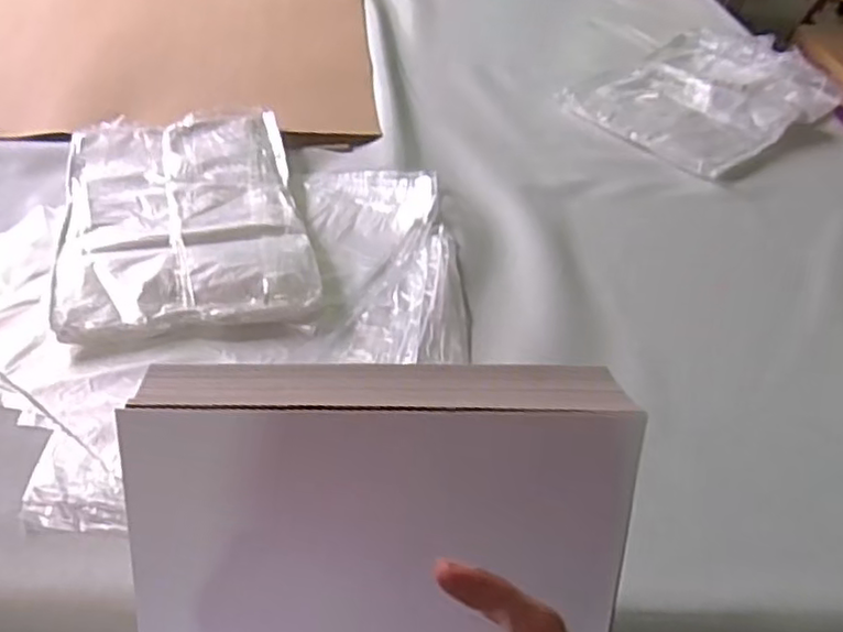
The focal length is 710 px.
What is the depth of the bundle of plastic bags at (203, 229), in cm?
71.2
